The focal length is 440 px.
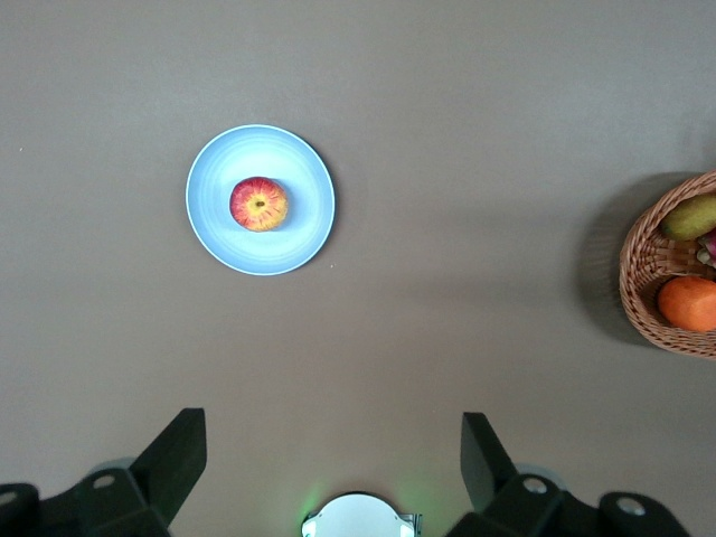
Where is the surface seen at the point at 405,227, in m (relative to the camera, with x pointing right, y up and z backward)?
(0.061, 0.063, -0.600)

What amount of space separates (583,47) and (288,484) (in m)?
0.767

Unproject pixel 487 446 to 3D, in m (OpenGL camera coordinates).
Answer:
(0.036, -0.050, -0.125)

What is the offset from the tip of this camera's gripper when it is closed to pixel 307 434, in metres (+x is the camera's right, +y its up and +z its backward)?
(-0.076, -0.194, -0.524)

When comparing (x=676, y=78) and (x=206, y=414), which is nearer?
(x=676, y=78)

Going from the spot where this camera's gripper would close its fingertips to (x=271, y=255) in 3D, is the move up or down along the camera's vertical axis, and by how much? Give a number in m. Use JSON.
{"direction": "up", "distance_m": 0.087}

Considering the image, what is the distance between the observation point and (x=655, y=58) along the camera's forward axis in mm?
537

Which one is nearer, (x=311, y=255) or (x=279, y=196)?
(x=279, y=196)

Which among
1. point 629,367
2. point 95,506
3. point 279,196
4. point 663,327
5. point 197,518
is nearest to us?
point 95,506

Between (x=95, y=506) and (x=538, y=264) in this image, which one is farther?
(x=538, y=264)

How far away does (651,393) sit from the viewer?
25.78 inches

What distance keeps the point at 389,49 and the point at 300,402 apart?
516mm

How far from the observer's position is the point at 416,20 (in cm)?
53.3

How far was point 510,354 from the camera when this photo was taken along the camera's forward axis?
2.114 ft

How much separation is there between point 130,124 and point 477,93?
458 millimetres

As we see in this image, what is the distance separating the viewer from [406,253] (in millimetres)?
609

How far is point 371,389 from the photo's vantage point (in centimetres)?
66.5

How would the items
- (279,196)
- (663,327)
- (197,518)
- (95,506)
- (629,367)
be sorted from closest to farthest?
(95,506) < (279,196) < (663,327) < (629,367) < (197,518)

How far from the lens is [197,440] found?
14.5cm

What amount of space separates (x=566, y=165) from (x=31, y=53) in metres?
0.709

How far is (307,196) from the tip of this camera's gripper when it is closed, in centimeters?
46.0

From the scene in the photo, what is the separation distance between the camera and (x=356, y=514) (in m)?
0.691

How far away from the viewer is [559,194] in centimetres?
58.3

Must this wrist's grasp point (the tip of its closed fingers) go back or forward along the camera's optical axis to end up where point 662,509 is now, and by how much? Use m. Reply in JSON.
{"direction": "back", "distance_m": 0.068}

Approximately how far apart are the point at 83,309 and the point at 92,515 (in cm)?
65.7

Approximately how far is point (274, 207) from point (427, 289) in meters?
0.243

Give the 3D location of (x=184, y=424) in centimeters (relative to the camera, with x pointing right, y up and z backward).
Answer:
(-5.5, -4.7, -13.4)
